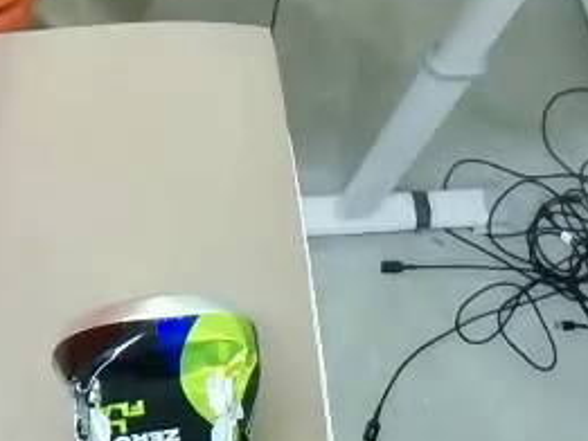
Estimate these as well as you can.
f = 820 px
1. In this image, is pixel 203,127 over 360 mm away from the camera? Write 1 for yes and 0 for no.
0
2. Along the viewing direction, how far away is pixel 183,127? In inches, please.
Somewhere near 9.7 in.
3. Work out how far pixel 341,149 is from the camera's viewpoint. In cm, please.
126.0 cm from the camera.
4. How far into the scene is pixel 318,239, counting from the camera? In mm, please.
It's about 1175 mm away.
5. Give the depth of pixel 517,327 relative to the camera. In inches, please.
Roughly 46.5 in from the viewpoint.
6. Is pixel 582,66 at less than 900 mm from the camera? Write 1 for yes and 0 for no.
0
